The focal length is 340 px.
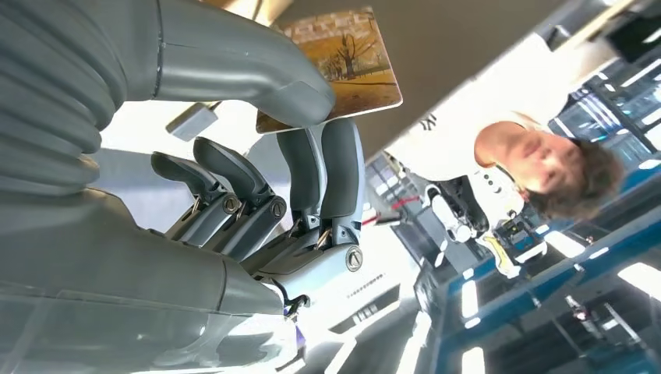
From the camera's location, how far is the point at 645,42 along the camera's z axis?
2.280 m

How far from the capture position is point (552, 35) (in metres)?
2.241

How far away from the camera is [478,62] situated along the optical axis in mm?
291

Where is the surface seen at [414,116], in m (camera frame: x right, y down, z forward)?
(0.078, -0.069, 0.311)

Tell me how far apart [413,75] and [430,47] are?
0.029m

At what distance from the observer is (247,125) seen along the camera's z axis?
2.148ft

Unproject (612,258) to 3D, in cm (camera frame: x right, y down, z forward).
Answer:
(305.9, 72.6, 359.5)

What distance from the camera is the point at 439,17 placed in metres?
0.315

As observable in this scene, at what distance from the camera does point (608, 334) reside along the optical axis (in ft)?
5.769

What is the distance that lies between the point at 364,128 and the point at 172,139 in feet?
1.201

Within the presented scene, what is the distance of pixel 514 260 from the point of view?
194.2 cm

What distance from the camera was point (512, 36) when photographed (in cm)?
28.1

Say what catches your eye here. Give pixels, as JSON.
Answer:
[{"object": "room key card", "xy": [347, 54]}]

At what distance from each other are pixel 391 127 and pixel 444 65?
73 mm
